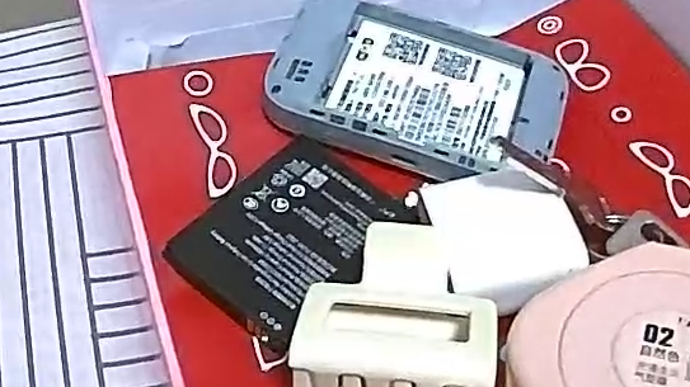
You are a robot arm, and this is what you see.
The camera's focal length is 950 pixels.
Q: How is the cream hair clip positioned relative to the camera? Give its x, y, z in cm, where the axes are x right, y down, z forward.
A: (3.7, 0.9, 23.0)
Q: position of the black battery wrt camera, x right, y down, z forward, units cm?
A: (1.2, -3.2, 28.5)
Q: If the camera's axes are x right, y down, z forward, what are the coordinates of the grey router relative to the camera, in cm?
A: (5.6, -8.5, 30.6)
